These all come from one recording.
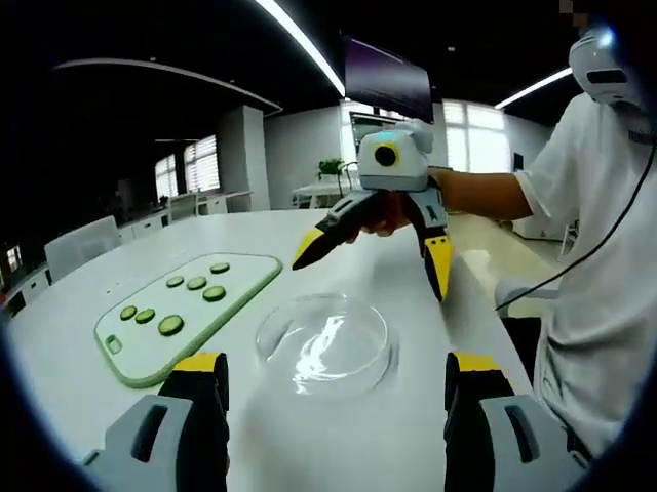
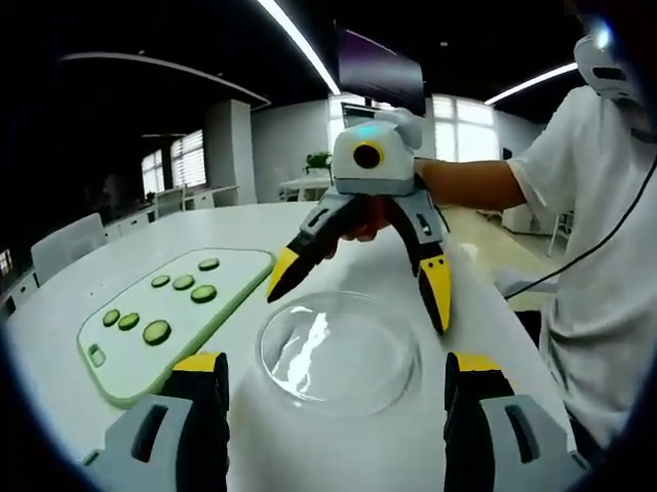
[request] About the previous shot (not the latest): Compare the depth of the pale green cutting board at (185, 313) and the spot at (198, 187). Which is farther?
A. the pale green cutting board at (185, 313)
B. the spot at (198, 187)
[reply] B
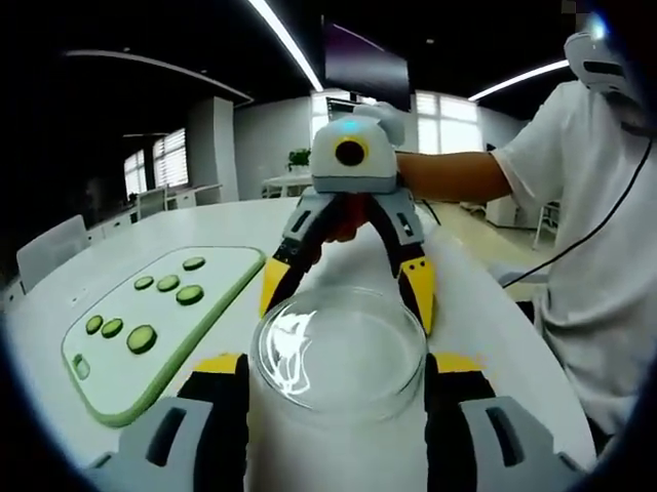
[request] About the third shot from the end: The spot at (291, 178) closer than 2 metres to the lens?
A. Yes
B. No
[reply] B
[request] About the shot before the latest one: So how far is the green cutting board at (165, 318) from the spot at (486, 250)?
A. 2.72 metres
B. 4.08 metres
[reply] A
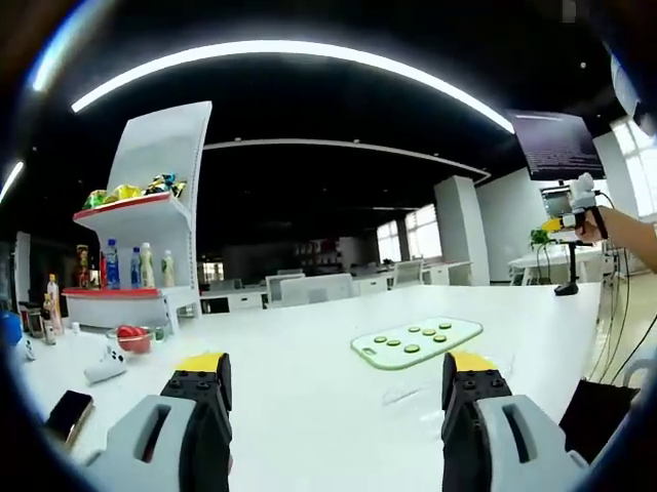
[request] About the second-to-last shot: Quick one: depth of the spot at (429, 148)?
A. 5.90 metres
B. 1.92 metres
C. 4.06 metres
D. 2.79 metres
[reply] C
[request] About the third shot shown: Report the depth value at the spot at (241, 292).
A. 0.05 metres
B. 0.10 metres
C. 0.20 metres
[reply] C
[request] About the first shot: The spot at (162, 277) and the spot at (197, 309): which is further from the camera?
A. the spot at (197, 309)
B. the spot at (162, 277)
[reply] B
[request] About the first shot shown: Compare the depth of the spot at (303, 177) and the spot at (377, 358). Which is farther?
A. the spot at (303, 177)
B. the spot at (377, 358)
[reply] A
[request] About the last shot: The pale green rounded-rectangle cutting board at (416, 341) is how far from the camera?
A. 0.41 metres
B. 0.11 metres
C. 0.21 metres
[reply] A
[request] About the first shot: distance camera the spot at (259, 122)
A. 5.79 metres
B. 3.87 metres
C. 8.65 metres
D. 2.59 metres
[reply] B
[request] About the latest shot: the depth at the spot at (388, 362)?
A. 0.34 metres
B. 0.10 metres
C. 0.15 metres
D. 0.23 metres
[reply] A
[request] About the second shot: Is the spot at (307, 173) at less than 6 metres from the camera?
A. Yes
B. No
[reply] A
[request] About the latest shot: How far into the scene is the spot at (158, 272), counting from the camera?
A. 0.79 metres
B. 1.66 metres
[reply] A
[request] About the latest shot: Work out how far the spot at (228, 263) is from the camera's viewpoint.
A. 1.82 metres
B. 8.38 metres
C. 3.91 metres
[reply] C
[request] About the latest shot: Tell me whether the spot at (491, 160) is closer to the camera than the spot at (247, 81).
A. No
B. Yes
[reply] A
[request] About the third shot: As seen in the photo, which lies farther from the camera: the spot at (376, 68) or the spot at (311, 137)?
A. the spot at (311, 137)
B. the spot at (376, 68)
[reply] A
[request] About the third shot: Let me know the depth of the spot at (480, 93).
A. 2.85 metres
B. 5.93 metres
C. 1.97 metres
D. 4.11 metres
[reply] A
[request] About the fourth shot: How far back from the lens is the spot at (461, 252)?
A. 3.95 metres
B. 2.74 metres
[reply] A
